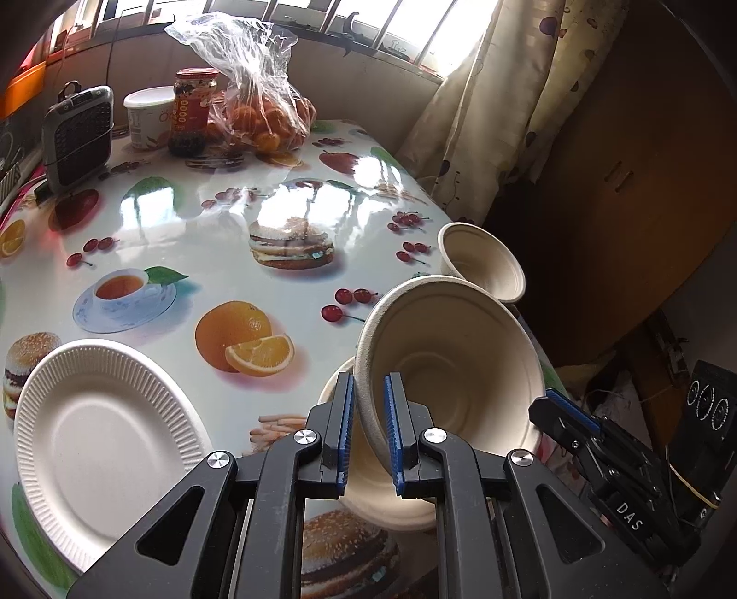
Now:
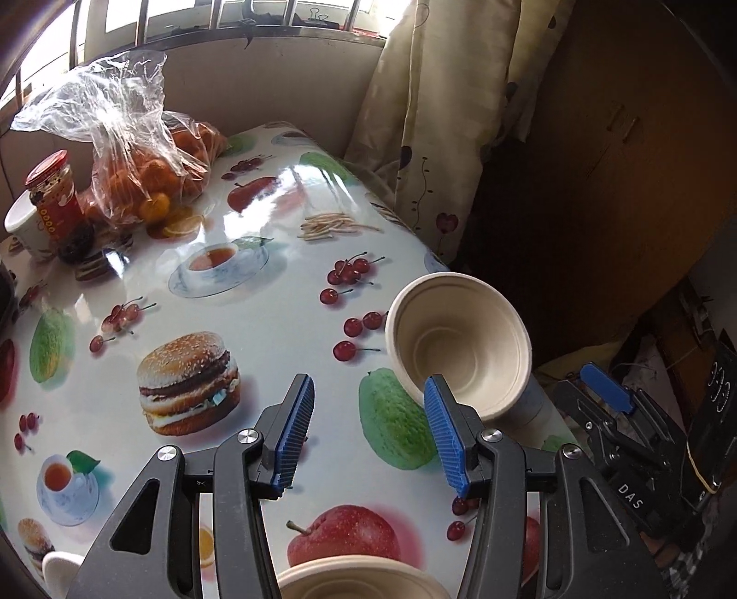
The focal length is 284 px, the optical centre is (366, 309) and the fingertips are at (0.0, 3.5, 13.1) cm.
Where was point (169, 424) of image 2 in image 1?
[273, 260]
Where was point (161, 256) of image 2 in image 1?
[270, 172]
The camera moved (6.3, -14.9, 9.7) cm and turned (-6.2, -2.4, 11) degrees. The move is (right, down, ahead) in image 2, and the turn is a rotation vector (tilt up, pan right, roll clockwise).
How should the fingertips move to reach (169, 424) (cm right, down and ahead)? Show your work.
Match in image 1: (273, 260)
Lens distortion: too large to triangulate
Estimated depth ≈ 17.0 cm
Right of the camera ≈ -15.5 cm
Down from the camera ≈ 9.0 cm
From the fingertips = (right, down, depth) - fingertips = (-15.5, 9.0, 17.0) - (0.0, 3.5, 13.1) = (-15.5, 5.5, 3.9) cm
Between the fingers? no
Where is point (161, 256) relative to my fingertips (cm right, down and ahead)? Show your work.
Match in image 1: (270, 172)
Lens distortion: too large to triangulate
Estimated depth ≈ 24.7 cm
Right of the camera ≈ -22.4 cm
Down from the camera ≈ -5.7 cm
From the fingertips = (right, down, depth) - fingertips = (-22.4, -5.7, 24.7) - (0.0, 3.5, 13.1) = (-22.4, -9.2, 11.6) cm
Between the fingers? no
